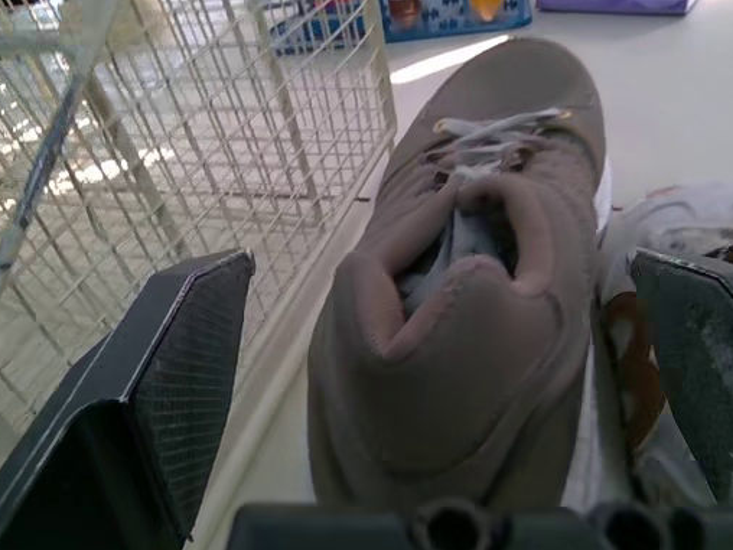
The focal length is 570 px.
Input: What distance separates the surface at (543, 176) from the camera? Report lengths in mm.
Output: 144 mm
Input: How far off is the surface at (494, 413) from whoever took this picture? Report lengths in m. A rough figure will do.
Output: 0.09 m
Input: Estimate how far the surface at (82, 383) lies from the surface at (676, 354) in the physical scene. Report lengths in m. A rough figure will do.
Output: 0.08 m
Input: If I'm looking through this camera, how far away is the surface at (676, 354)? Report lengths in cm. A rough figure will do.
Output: 9 cm
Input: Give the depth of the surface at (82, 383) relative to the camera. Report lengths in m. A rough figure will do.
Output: 0.06 m
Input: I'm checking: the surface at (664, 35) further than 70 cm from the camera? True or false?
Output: False
